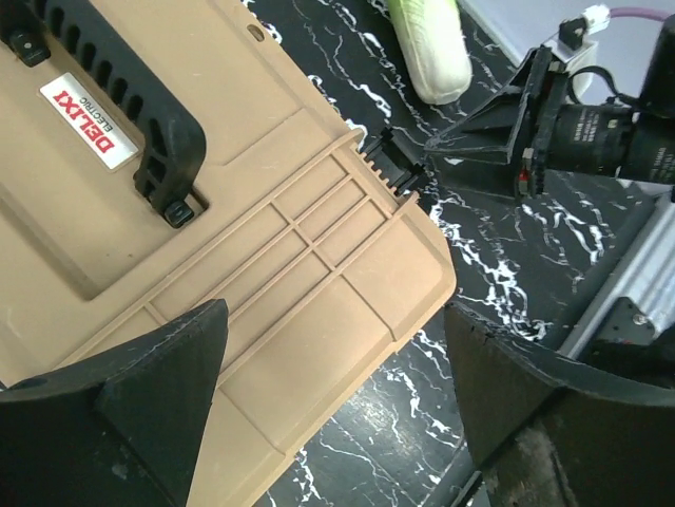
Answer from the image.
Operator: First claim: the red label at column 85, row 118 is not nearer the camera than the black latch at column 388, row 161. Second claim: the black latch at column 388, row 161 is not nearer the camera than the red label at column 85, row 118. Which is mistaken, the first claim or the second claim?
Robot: the first claim
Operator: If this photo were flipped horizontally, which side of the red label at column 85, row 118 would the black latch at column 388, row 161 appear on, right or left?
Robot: left
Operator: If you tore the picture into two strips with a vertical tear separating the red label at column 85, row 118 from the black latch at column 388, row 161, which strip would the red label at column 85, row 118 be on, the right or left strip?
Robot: left
